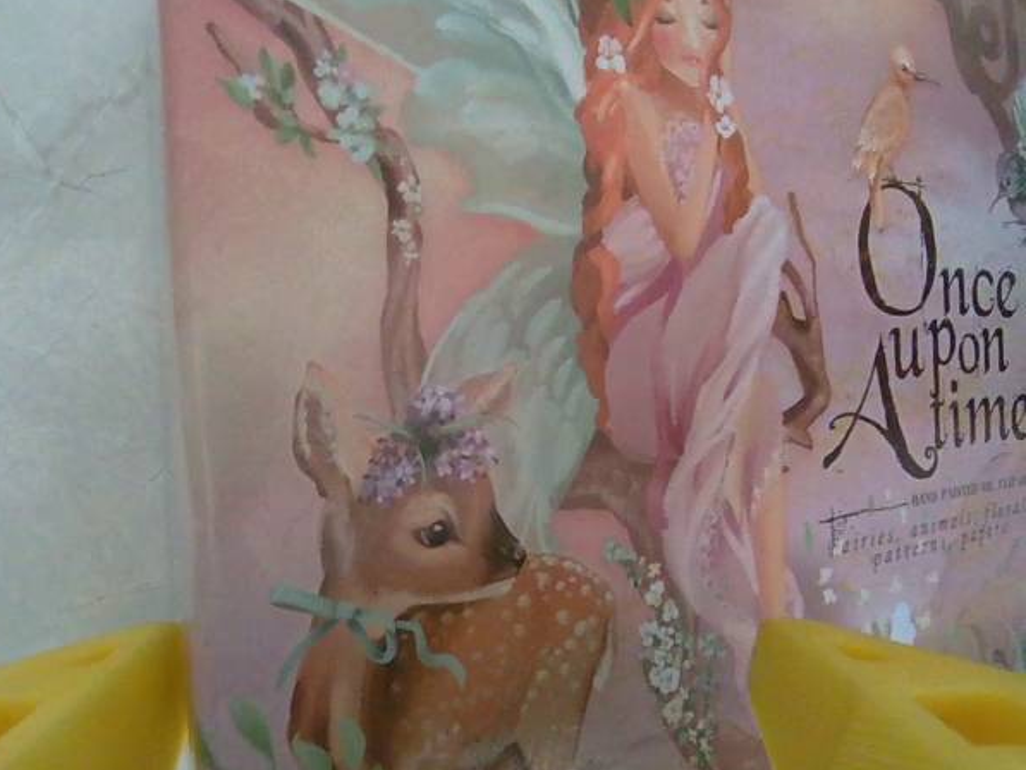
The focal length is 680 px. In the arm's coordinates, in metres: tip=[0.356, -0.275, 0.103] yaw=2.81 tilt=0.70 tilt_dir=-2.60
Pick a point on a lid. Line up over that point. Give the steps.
Lid: pixel (494, 416)
Going straight down, the gripper lands at: (471, 656)
Offset right in the picture ≈ -0.001 m
Offset up in the picture ≈ 0.034 m
Picture right, in the arm's axes = (cos(yaw), sin(yaw)) = (cos(2.81), sin(2.81)) = (-0.946, 0.326)
Picture up, in the arm's axes = (-sin(yaw), cos(yaw)) = (-0.326, -0.946)
Move = offset right * picture right + offset up * picture up = -0.001 * (-0.946, 0.326) + 0.034 * (-0.326, -0.946) = (-0.010, -0.032) m
Goal = tip + move = (0.356, -0.275) + (-0.010, -0.032) = (0.346, -0.307) m
Distance to move = sqrt((-0.010)^2 + (-0.032)^2) = 0.034 m
Already lined up (within 0.02 m)? 0.034 >= 0.02, so no
